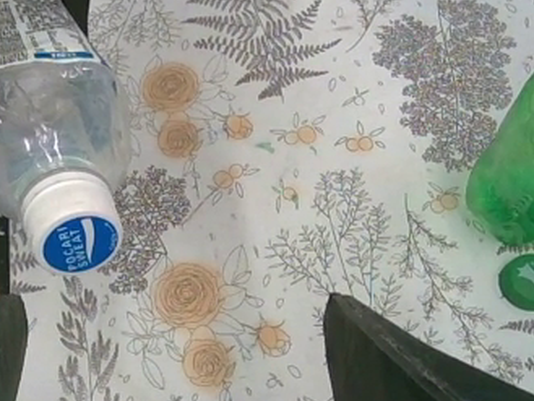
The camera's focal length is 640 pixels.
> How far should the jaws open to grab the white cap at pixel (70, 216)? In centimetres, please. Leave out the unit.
2.8
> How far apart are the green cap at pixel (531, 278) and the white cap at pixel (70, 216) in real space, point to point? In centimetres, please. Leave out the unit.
26.8
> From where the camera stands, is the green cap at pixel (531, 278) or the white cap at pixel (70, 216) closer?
white cap
